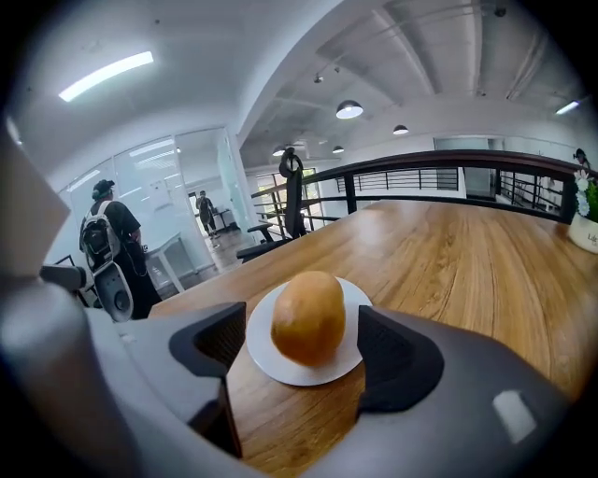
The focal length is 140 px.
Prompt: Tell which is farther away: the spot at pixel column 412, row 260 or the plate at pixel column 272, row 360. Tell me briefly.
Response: The spot at pixel column 412, row 260, by depth.

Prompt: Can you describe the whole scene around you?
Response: My gripper is open around a rounded orange-yellow object sitting on a white plate on a wooden table. Beyond the table there is a dark railing and a bright, white-walled room with hanging lamps. On the left, a person in dark clothes with a backpack stands near glass panels, and another person is farther back.

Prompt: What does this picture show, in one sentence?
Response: It shows a robot gripper reaching around an orange-yellow, fruit-like object on a white plate on a wooden table, in a bright indoor space with people in the background.

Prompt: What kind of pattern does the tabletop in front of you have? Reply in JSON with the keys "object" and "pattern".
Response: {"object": "tabletop", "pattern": "wood grain"}

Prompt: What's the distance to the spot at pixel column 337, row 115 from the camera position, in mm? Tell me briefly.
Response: Maybe 2043 millimetres.

